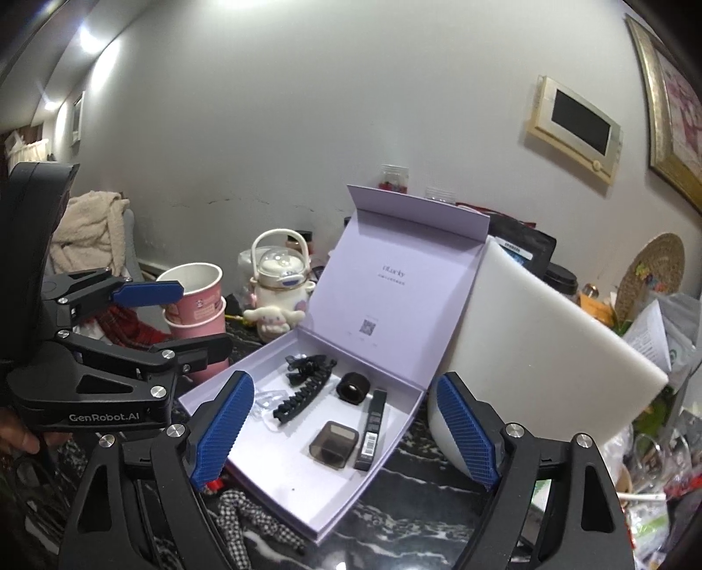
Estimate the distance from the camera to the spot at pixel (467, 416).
~0.086 m
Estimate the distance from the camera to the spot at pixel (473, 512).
~0.218 m
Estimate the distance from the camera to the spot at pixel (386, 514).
~0.224 m
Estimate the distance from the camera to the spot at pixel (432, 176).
~0.495 m
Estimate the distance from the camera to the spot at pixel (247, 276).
~0.460 m
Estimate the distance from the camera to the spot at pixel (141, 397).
~0.080 m
